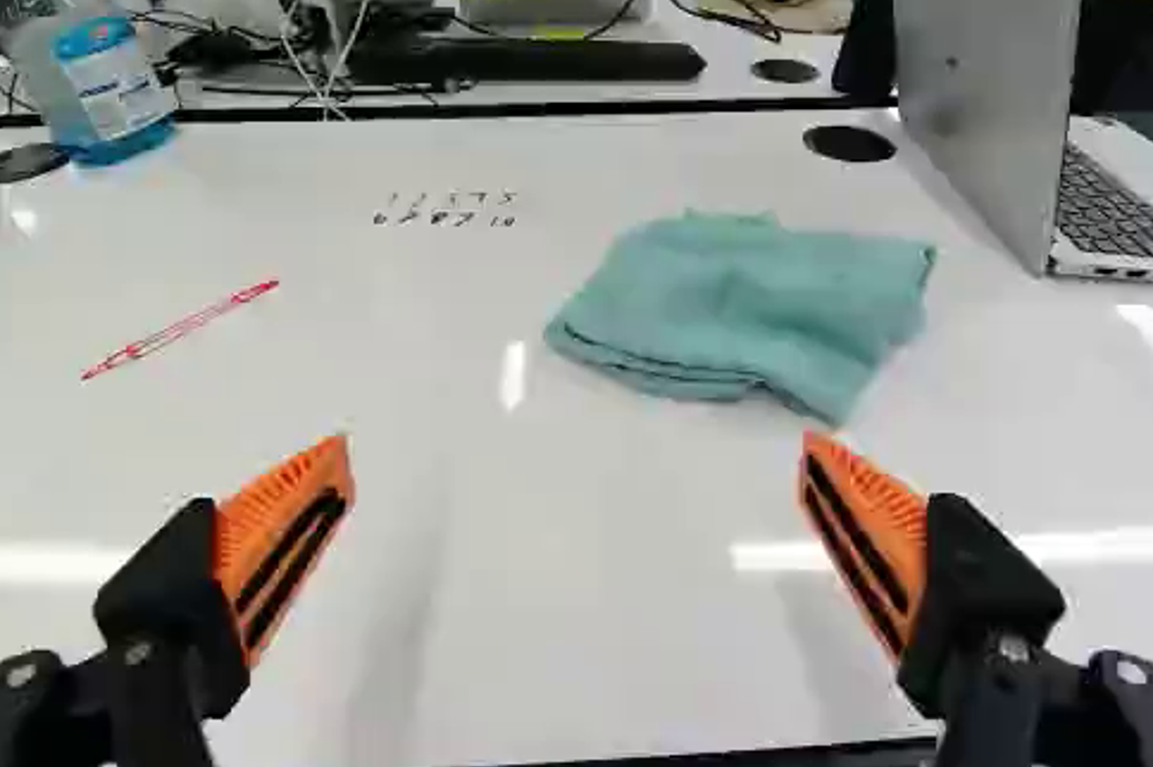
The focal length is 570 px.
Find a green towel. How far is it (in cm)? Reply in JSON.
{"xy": [749, 306], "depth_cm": 32.3}
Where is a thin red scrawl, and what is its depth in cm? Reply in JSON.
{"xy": [182, 329], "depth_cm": 35.1}
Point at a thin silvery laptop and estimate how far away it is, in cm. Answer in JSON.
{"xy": [987, 44], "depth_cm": 38.7}
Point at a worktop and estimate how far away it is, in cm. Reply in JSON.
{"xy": [451, 520], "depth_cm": 25.3}
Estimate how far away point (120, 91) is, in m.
0.50
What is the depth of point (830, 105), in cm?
66.9
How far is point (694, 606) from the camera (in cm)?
22.3
